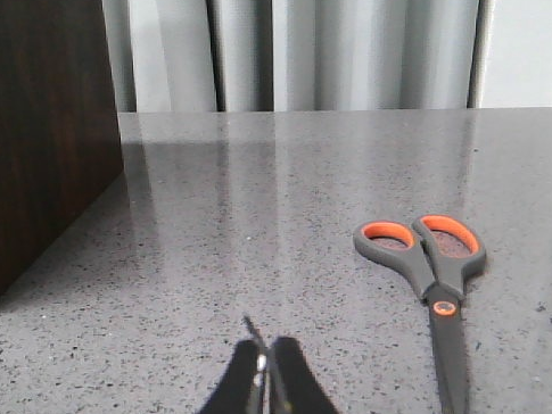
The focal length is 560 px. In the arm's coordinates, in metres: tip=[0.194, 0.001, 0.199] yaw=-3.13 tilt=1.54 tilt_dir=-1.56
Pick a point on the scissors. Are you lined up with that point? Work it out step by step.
Scissors: at (435, 272)
Spot straight below the gripper: below the image
Offset right in the image ~ 0.089 m
Offset up in the image ~ 0.186 m
Image right, in the arm's axes = (cos(yaw), sin(yaw)) = (cos(-3.13), sin(-3.13)) = (-1.000, -0.012)
Image up, in the arm's axes = (-sin(yaw), cos(yaw)) = (0.012, -1.000)
Move = offset right * image right + offset up * image up = 0.089 * (-1.000, -0.012) + 0.186 * (0.012, -1.000) = (-0.087, -0.187) m
Target = tip + move = (0.194, 0.001) + (-0.087, -0.187) = (0.107, -0.186) m
Distance to move = sqrt((-0.087)**2 + (-0.187)**2) = 0.206 m
Lined up (within 0.02 m)? 0.206 >= 0.02, so no
